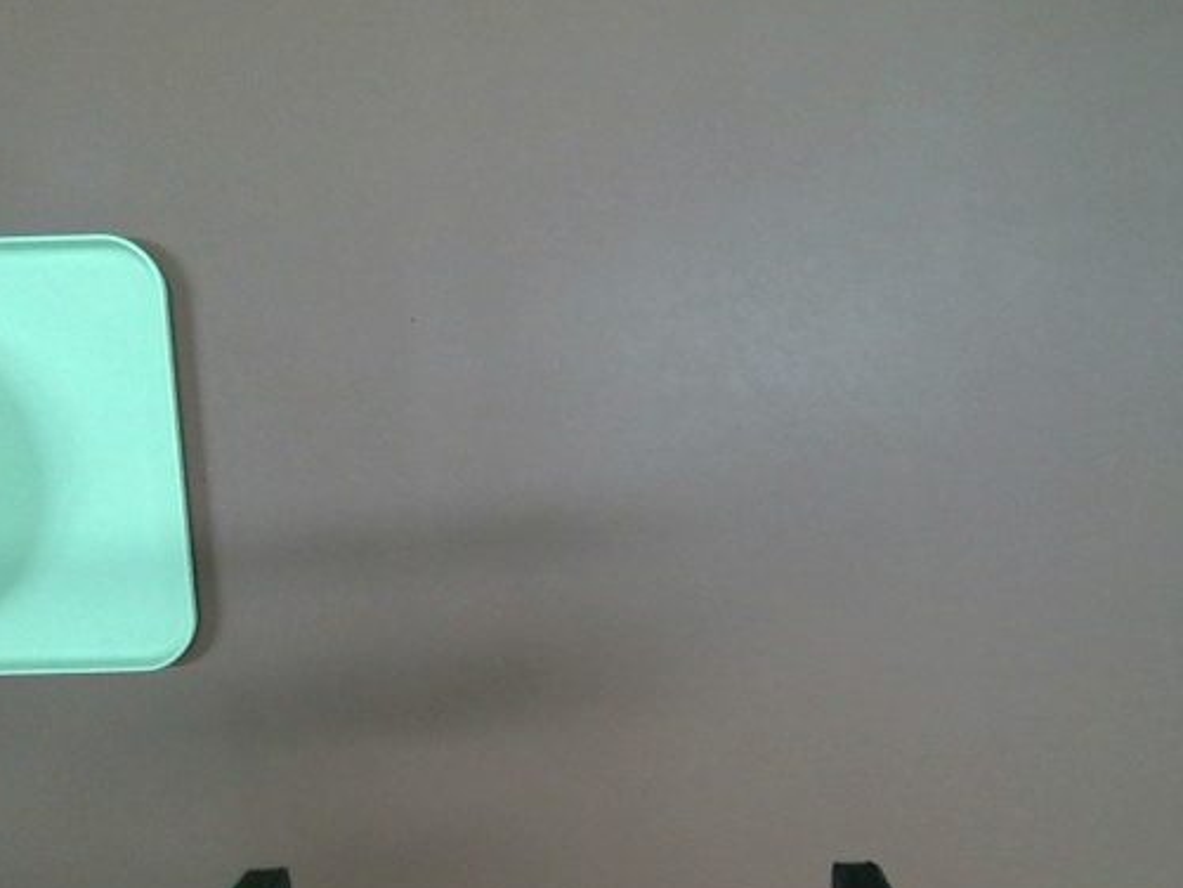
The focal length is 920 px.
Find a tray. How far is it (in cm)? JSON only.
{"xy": [17, 355], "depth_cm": 55.1}
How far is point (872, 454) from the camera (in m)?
0.558
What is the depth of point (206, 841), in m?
0.595
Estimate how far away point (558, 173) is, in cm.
53.6
